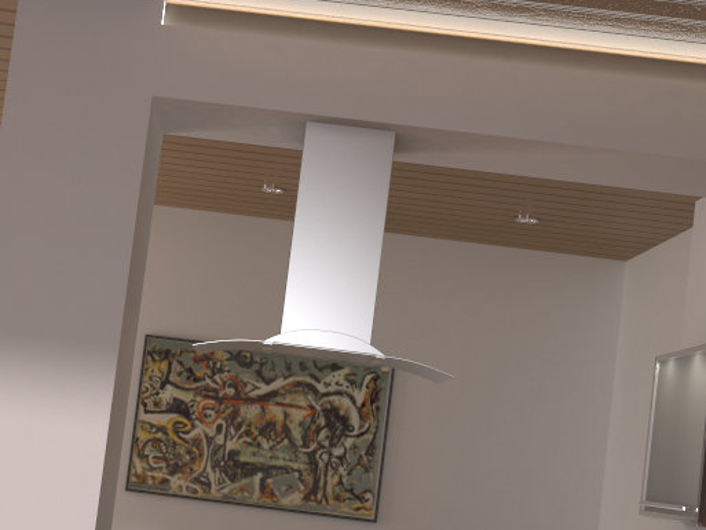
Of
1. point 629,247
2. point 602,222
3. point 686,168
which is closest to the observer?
point 686,168

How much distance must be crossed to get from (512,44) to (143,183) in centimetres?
108

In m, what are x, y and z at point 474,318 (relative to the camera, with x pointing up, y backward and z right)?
(-0.28, -6.30, 0.61)

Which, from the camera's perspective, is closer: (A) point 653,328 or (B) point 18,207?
(B) point 18,207

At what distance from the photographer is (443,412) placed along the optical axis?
6.22m

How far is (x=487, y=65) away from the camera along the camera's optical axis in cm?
342

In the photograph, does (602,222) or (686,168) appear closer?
(686,168)

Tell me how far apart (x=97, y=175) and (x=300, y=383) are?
303cm

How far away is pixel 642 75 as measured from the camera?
3.48 meters

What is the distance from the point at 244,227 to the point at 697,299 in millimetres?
2378

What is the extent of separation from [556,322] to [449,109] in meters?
3.12

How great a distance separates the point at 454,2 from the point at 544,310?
332 centimetres

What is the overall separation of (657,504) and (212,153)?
2205 mm

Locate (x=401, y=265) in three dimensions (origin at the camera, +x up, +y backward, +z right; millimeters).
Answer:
(-3, -6311, 241)

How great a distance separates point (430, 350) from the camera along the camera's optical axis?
20.5 ft

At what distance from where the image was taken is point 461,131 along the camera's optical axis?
133 inches

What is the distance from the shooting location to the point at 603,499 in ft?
20.3

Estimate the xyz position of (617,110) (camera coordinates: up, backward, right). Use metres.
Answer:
(0.41, -3.43, 0.70)

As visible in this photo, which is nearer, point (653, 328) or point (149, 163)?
point (149, 163)

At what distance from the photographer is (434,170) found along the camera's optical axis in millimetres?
4949

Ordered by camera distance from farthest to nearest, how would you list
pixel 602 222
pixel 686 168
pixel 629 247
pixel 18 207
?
1. pixel 629 247
2. pixel 602 222
3. pixel 686 168
4. pixel 18 207

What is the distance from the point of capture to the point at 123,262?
10.7ft

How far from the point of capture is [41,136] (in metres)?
3.30
